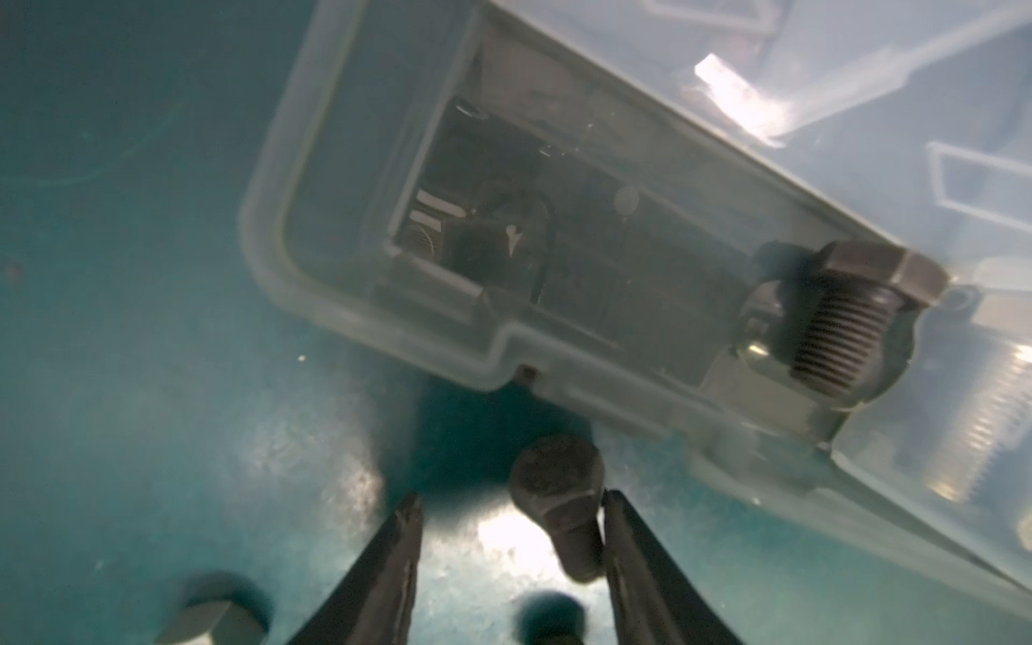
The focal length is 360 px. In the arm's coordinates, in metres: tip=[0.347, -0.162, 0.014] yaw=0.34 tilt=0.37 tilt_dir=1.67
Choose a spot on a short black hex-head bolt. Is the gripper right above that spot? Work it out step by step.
Short black hex-head bolt: at (557, 475)
Where the gripper would land: (504, 500)
Error right in the image: about 0.012 m
Error up in the image: about 0.014 m
Image right, in the arm's axes = (cos(yaw), sin(yaw)) = (cos(0.34), sin(0.34)) = (0.943, 0.333)
Image up, in the arm's axes = (-sin(yaw), cos(yaw)) = (-0.333, 0.943)
Move = error right * image right + error up * image up = 0.012 * (0.943, 0.333) + 0.014 * (-0.333, 0.943) = (0.007, 0.017) m
New position = tip + move = (0.347, -0.162) + (0.007, 0.017) = (0.354, -0.145) m
Length of the move = sqrt(0.007^2 + 0.017^2) = 0.018 m
Lined up (within 0.02 m)? 0.018 < 0.02, so yes
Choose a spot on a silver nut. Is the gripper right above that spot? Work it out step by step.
Silver nut: at (213, 623)
Where the gripper would land: (504, 500)
Error right in the image: about -0.074 m
Error up in the image: about -0.023 m
Image right, in the arm's axes = (cos(yaw), sin(yaw)) = (cos(0.34), sin(0.34)) = (0.943, 0.333)
Image up, in the arm's axes = (-sin(yaw), cos(yaw)) = (-0.333, 0.943)
Move = error right * image right + error up * image up = -0.074 * (0.943, 0.333) + (-0.023) * (-0.333, 0.943) = (-0.062, -0.046) m
New position = tip + move = (0.347, -0.162) + (-0.062, -0.046) = (0.285, -0.208) m
Length of the move = sqrt((-0.062)^2 + (-0.046)^2) = 0.077 m
Lined up (within 0.02 m)? 0.077 >= 0.02, so no
